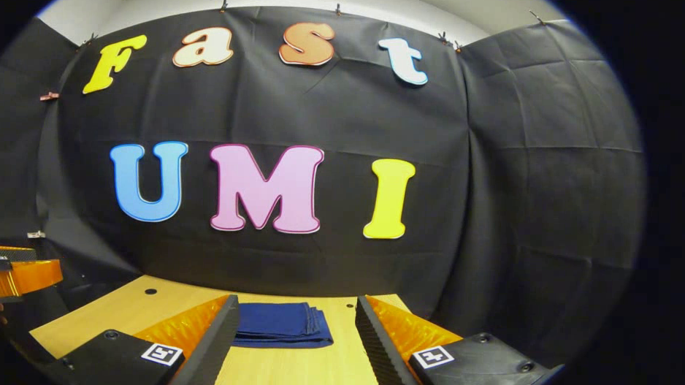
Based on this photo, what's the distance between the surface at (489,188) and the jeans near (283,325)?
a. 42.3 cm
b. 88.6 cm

b. 88.6 cm

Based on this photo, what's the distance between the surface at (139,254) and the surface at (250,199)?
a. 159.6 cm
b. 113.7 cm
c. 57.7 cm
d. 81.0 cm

c. 57.7 cm

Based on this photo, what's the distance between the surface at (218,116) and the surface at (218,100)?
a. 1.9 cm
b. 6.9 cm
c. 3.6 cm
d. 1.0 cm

b. 6.9 cm

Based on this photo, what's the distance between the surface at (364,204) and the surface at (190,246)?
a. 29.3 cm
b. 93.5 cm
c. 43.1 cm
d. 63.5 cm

d. 63.5 cm

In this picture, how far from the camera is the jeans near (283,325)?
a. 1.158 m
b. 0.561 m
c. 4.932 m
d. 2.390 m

b. 0.561 m

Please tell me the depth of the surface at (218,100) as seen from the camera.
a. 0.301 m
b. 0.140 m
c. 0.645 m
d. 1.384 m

c. 0.645 m

